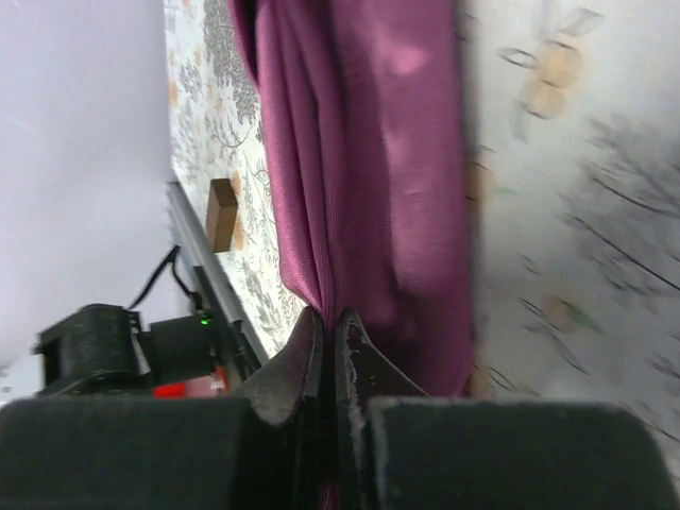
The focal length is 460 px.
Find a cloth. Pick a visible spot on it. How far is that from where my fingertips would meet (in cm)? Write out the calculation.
Where the fingertips would meet: at (331, 316), depth: about 14.9 cm
Cloth: at (350, 58), depth: about 14.4 cm
Forward = object depth - fingertip depth = 14.4 - 14.9 = -0.5 cm
Right of the fingertips: about 0.6 cm
Down from the fingertips: about -8.2 cm
Distance = sqrt(forward^2 + right^2 + down^2) = sqrt((-0.5)^2 + 0.6^2 + (-8.2)^2) = 8.2 cm
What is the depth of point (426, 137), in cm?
13.3
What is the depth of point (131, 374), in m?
0.39
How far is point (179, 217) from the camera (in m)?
0.58
